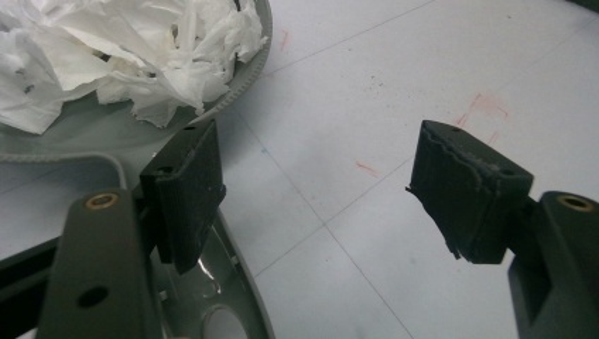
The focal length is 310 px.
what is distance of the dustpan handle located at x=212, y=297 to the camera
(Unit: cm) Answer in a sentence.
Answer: The range from the camera to the dustpan handle located at x=212, y=297 is 11.1 centimeters.
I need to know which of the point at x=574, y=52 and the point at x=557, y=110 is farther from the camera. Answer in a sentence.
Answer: Comparing how far the point at x=574, y=52 and the point at x=557, y=110 are from the camera, the farther is the point at x=574, y=52.
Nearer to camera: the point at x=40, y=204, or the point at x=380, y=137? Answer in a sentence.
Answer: In this photo, of the point at x=40, y=204 and the point at x=380, y=137, the one closer to the camera is the point at x=40, y=204.
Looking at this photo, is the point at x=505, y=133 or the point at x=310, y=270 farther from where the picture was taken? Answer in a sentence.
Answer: Depth comparison of the point at x=505, y=133 and the point at x=310, y=270: the farther is the point at x=505, y=133.
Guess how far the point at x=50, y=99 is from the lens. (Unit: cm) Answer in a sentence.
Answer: Along the camera's viewing axis, the point at x=50, y=99 is 14.2 centimeters out.
